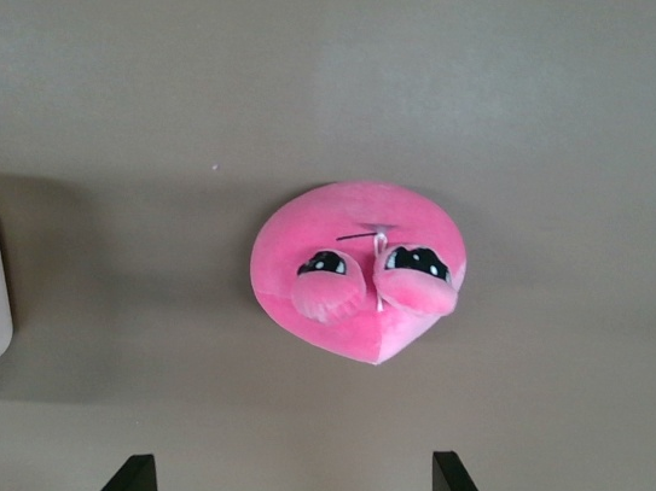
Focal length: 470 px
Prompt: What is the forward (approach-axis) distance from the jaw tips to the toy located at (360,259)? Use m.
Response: Approx. 0.182 meters.

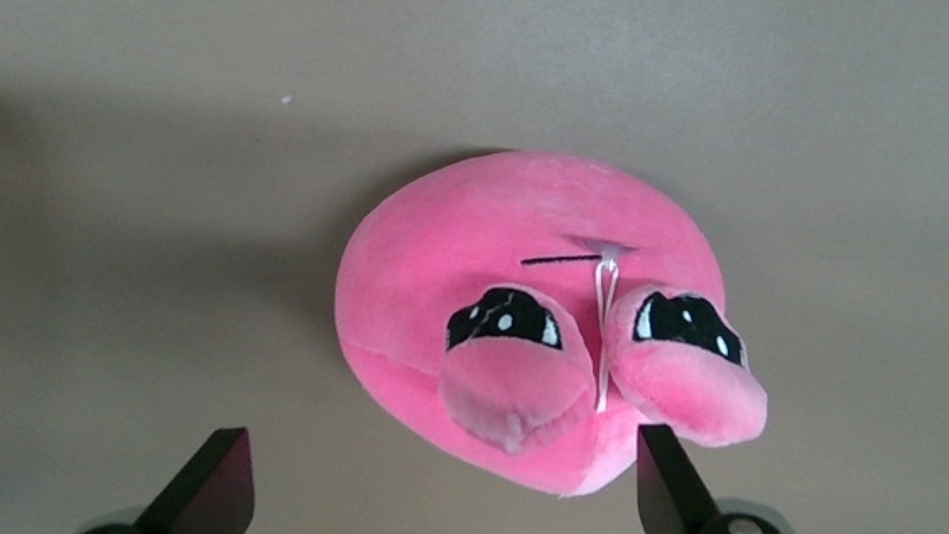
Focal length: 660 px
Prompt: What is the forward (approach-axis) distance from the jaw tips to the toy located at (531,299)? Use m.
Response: Approx. 0.065 meters.

